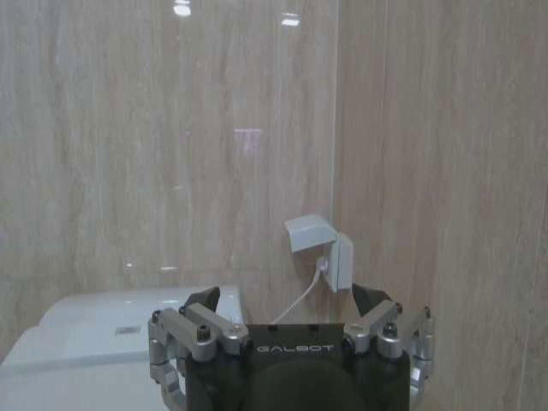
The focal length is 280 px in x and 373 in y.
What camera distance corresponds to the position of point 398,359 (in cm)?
12.8

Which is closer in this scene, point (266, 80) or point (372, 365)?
point (372, 365)

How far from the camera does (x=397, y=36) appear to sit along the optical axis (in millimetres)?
471

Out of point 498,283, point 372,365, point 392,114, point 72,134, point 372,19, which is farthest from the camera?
point 72,134

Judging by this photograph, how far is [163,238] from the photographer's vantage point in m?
0.732

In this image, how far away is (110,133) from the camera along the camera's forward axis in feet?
2.247

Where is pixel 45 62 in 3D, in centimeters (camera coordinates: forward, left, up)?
(65.3, 55.0, 26.2)

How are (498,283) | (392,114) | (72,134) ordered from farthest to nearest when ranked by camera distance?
(72,134)
(392,114)
(498,283)

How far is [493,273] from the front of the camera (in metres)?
0.291

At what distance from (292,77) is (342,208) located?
28.8cm

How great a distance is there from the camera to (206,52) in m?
0.694

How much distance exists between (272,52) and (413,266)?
0.521 m

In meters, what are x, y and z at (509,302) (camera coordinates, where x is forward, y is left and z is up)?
(0.274, -0.234, -0.071)

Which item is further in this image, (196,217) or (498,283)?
(196,217)

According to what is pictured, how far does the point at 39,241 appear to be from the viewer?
2.265 ft

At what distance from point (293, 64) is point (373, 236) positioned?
400mm

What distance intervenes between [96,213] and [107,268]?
11.1cm

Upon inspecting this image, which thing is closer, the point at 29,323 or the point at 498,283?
the point at 498,283

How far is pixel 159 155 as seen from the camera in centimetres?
70.6

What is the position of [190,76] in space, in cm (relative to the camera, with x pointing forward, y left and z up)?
(69.4, 21.6, 25.0)

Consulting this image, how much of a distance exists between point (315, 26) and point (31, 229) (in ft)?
2.691

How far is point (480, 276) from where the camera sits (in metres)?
0.306

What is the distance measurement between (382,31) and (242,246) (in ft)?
1.640
